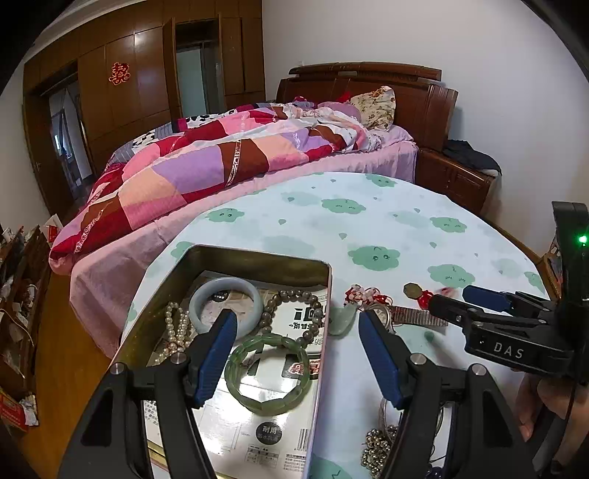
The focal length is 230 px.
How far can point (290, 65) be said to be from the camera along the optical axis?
2160 mm

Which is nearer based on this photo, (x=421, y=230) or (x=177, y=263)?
(x=177, y=263)

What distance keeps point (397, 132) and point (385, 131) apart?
9.9cm

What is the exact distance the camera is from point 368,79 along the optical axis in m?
1.376

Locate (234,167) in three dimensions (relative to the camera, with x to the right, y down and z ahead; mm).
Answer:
(-226, -313, 761)

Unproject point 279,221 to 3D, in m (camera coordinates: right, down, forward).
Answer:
(-0.026, -0.047, 0.333)

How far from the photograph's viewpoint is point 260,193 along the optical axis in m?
0.393

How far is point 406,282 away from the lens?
0.787 feet

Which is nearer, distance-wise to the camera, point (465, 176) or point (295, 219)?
point (295, 219)

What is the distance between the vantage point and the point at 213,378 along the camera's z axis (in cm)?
7.7

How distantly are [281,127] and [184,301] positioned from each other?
1.064 meters

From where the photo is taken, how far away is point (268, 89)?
273.5cm

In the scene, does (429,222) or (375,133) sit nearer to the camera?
(429,222)

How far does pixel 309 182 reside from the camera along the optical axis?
1.372ft

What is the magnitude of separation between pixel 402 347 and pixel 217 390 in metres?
0.146

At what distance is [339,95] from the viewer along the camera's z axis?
5.300 feet

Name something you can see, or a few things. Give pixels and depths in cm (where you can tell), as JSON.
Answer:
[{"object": "watch band", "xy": [416, 317]}, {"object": "tin", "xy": [258, 258], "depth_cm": 22.2}, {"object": "pearl string", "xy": [175, 328]}, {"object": "pale green pendant", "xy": [341, 321], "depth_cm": 20.7}, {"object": "brown bead bracelet", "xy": [291, 317]}, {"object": "green bangle", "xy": [267, 374]}]

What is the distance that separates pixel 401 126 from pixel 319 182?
1.381 m
